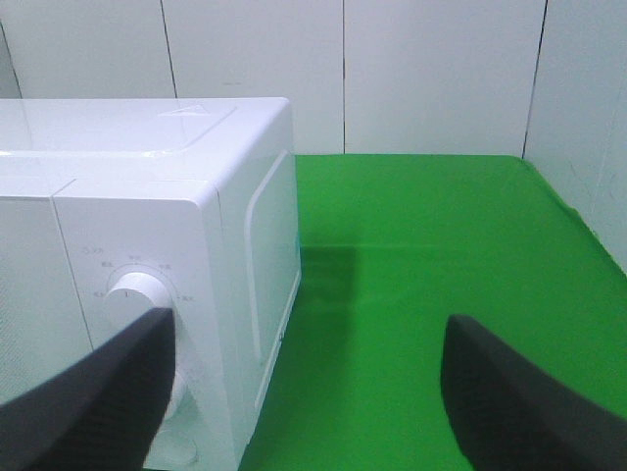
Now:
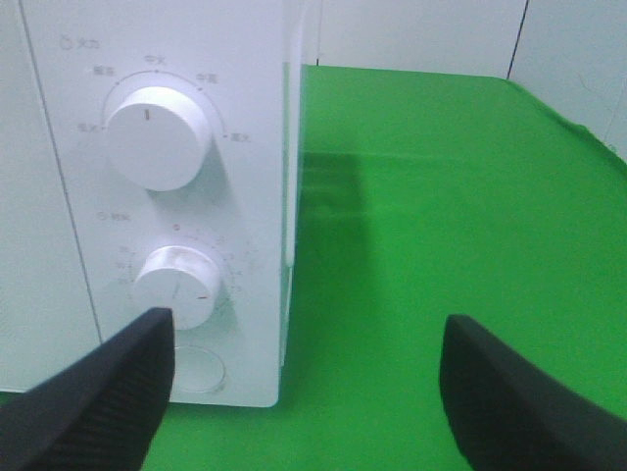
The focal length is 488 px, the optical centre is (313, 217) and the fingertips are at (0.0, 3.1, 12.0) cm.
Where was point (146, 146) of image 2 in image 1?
[127, 311]
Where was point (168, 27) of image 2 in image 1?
[140, 241]
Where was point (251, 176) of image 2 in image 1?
[197, 319]
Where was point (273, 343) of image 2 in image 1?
[229, 428]
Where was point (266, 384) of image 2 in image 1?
[229, 457]
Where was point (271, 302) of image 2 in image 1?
[222, 401]
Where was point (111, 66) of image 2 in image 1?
[110, 261]
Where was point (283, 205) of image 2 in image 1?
[228, 333]
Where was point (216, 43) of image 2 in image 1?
[168, 247]
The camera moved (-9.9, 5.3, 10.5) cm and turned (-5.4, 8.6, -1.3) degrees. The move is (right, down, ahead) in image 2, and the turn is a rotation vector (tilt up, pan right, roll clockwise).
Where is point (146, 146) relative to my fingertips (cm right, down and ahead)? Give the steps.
In image 1: (127, 311)
Lens distortion: small
With the camera's turn undone = (127, 311) rotated by (5.4, -8.6, 1.3) degrees = (39, 264)
Parallax in y = 264 - 146 = 118 px
Pixels from centre = 264 - 217 = 47 px
Depth = (focal length · move down - pixels from centre · move ahead) / parallax = (488 · 5.3 - 47 · 10.5) / 118 = (2586.4 - 493.5) / 118 = 2092.9 / 118 = 17.7 cm
Right of the camera = (x - centre x) · depth / focal length = (146 - 313) · 17.7 / 488 = -6.1 cm
Down from the camera = (y - centre y) · depth / focal length = (146 - 217) · 17.7 / 488 = -2.6 cm
Offset = (right, down, depth) - fingertips = (-6.1, -2.6, 17.7) - (0.0, 3.1, 12.0) = (-6.1, -5.7, 5.7) cm
Between the fingers? no
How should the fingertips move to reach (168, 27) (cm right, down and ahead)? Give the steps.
In image 1: (140, 241)
Lens distortion: small
With the camera's turn undone = (140, 241) rotated by (5.4, -8.6, 1.3) degrees = (52, 190)
Parallax in y = 190 - 27 = 163 px
Pixels from centre = 190 - 217 = -27 px
Depth = (focal length · move down - pixels from centre · move ahead) / parallax = (488 · 5.3 - (-27) · 10.5) / 163 = (2586.4 - (-283.5)) / 163 = 2869.9 / 163 = 17.6 cm
Right of the camera = (x - centre x) · depth / focal length = (168 - 313) · 17.6 / 488 = -5.2 cm
Down from the camera = (y - centre y) · depth / focal length = (27 - 217) · 17.6 / 488 = -6.9 cm
Offset = (right, down, depth) - fingertips = (-5.2, -6.9, 17.6) - (0.0, 3.1, 12.0) = (-5.2, -10.0, 5.6) cm
Between the fingers? no
